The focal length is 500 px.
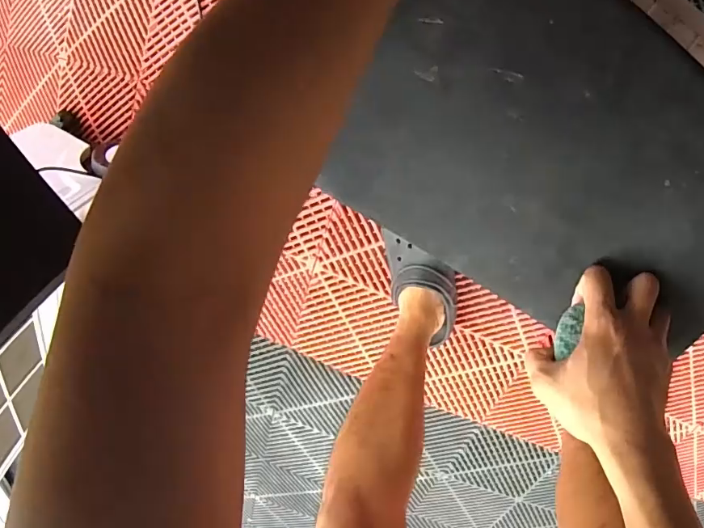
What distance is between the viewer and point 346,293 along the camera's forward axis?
846 millimetres

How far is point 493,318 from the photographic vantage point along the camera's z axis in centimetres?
80.6

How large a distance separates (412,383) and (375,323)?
0.275 metres

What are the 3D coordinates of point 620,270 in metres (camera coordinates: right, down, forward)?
(0.189, 0.001, 0.317)

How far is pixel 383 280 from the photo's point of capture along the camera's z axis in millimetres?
807

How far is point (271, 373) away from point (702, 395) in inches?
33.91

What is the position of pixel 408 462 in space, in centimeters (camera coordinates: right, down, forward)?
(5.7, 21.7, 51.4)

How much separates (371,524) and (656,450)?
27.8cm

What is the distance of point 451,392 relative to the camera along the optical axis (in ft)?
2.921

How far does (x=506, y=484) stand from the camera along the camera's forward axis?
100.9 cm

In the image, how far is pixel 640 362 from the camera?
27.3cm

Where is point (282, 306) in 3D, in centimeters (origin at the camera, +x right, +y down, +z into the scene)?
(-12.6, 7.3, 89.6)

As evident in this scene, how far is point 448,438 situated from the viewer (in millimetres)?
962

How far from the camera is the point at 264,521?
1.403m

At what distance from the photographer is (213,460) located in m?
0.133
